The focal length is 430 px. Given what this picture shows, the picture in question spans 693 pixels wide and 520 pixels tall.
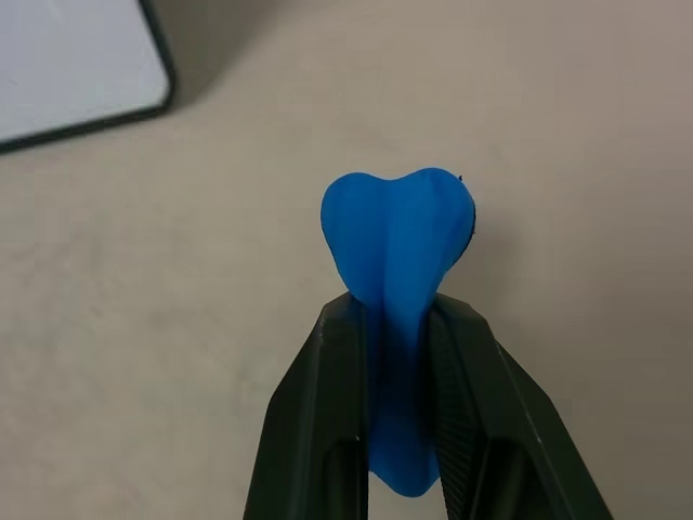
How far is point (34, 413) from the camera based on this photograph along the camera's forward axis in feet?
0.419

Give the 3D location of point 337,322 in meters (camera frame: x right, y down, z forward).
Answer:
(-0.001, 0.011, 0.074)

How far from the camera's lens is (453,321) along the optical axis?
0.075 m

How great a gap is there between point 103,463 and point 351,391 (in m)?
0.102

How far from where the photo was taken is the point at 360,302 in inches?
3.31

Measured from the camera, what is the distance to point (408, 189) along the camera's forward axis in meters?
0.089

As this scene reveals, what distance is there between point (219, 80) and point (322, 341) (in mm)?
127

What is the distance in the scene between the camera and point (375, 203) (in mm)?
90

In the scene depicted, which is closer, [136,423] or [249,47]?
[136,423]

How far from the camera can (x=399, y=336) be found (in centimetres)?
8.3

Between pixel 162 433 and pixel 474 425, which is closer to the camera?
pixel 474 425

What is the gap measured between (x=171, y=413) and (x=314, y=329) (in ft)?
0.248

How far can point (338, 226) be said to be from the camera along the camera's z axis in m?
0.089

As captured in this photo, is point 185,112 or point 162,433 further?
point 185,112

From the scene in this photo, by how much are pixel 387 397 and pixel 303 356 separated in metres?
0.022

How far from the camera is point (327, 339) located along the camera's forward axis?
7.1 centimetres

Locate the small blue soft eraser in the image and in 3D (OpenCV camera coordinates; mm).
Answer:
(401, 281), at (12, 4, 85)

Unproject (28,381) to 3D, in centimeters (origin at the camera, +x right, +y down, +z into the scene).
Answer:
(-9.6, 3.8, 13.0)
